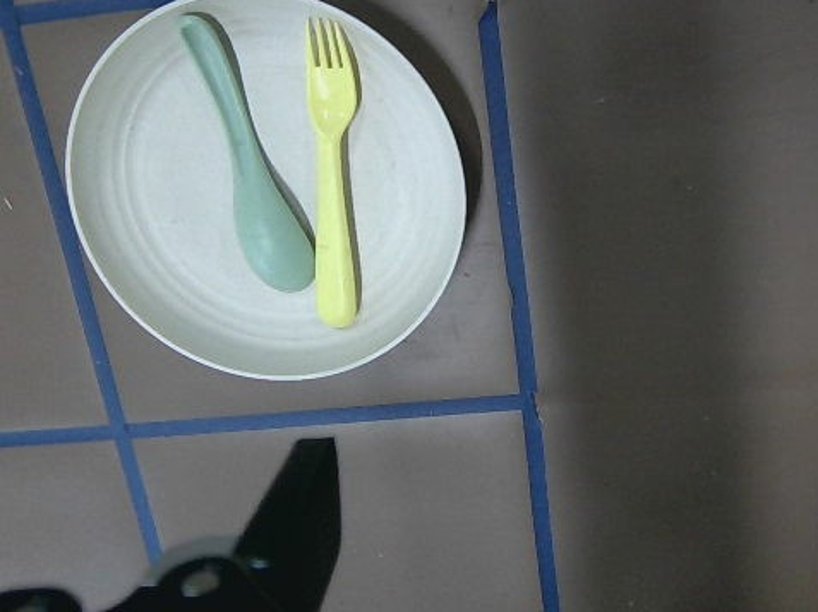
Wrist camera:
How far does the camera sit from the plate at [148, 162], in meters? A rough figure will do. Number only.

0.41

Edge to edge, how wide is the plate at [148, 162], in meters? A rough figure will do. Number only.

0.20

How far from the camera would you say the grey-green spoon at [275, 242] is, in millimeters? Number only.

413

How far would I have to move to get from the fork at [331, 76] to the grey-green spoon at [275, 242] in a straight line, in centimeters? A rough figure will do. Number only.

9

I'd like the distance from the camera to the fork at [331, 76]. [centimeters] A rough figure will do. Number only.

39

